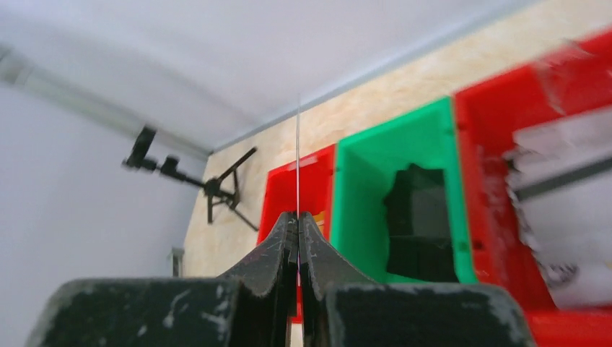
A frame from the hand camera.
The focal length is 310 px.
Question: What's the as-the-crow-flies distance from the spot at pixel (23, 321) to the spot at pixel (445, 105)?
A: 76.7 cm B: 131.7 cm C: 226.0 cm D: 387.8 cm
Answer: A

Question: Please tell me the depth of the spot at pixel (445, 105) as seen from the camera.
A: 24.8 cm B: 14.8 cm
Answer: A

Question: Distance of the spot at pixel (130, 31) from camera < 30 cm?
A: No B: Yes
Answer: A

